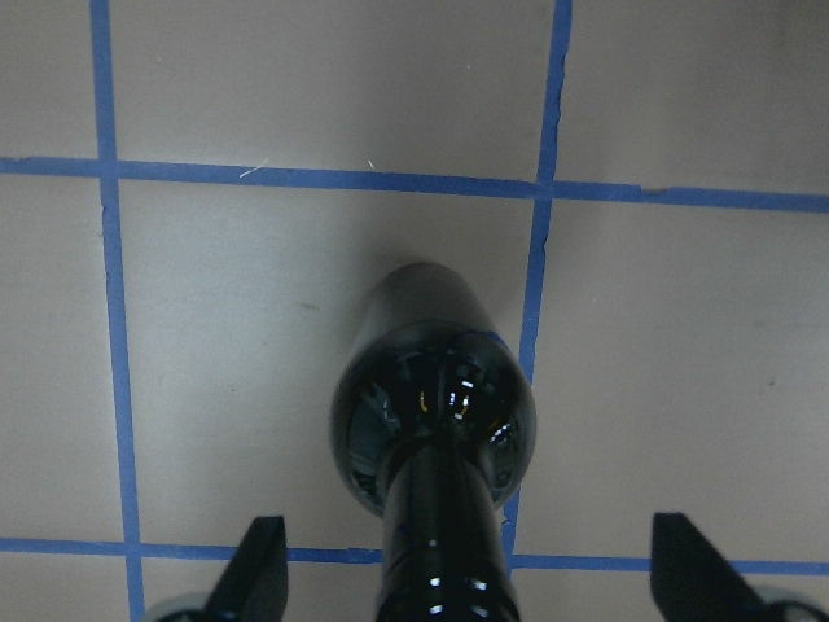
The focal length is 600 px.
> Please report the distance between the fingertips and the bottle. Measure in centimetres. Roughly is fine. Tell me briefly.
The bottle is 3cm away.
